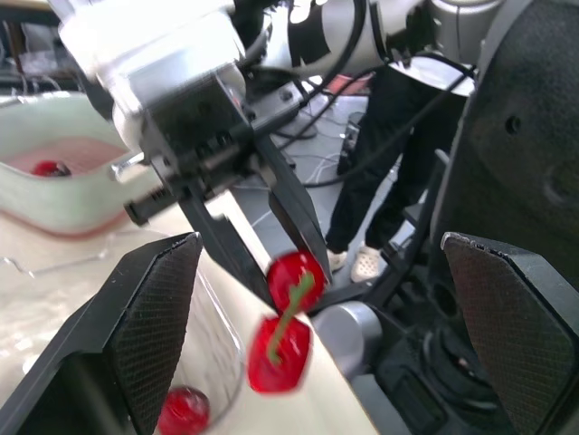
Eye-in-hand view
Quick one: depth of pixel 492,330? Around 78 millimeters
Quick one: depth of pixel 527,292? Around 67 millimeters
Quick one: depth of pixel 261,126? Around 151 millimeters
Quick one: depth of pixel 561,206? Around 208 millimeters
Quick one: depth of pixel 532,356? Around 66 millimeters
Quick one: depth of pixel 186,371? Around 254 millimeters
